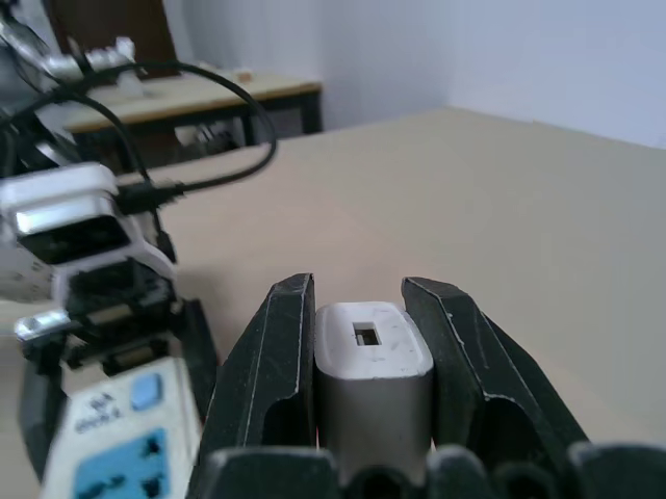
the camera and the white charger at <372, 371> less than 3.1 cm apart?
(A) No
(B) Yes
A
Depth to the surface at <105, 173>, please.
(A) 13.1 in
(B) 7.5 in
B
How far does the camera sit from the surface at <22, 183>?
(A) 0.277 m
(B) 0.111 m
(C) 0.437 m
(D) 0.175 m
D
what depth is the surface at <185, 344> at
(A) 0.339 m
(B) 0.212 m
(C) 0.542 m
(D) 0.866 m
B
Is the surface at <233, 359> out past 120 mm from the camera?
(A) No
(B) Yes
A
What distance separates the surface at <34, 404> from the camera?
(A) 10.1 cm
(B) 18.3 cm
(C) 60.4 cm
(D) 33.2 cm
B
